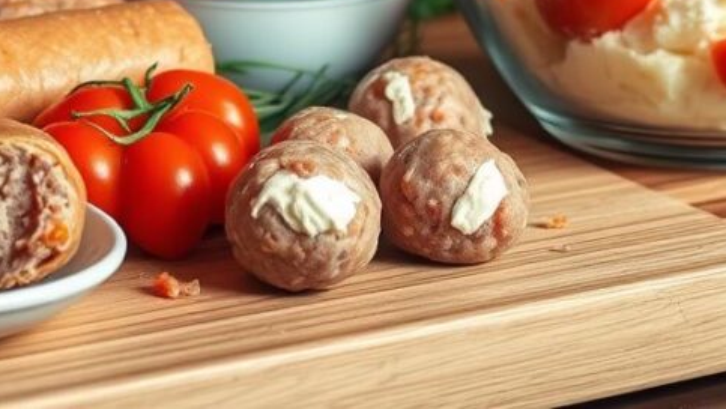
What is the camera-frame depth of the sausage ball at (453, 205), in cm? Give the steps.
Opposite edges: (380, 197), (529, 197)
True size across the line of sight ≈ 4.1 cm
Size in pixels = 529 - 380 = 149 px
Focal length ≈ 3750 px
Depth = focal length * true size / size in pixels = 3750 * 4.1 / 149 = 103.2 cm
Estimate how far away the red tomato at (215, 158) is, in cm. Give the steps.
Opposite edges: (164, 118), (222, 223)
True size across the line of sight ≈ 3.3 cm
Size in pixels = sqrt((222 - 164)^2 + (223 - 118)^2) = 120 px
Depth = focal length * true size / size in pixels = 3750 * 3.3 / 120 = 103.1 cm
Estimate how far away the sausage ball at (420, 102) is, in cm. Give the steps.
Opposite edges: (349, 109), (475, 93)
True size across the line of sight ≈ 3.7 cm
Size in pixels = sqrt((475 - 349)^2 + (109 - 93)^2) = 127 px
Depth = focal length * true size / size in pixels = 3750 * 3.7 / 127 = 109.3 cm
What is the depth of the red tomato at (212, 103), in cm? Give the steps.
Opposite edges: (152, 76), (261, 137)
True size across the line of sight ≈ 3.6 cm
Size in pixels = sqrt((261 - 152)^2 + (137 - 76)^2) = 125 px
Depth = focal length * true size / size in pixels = 3750 * 3.6 / 125 = 108.0 cm
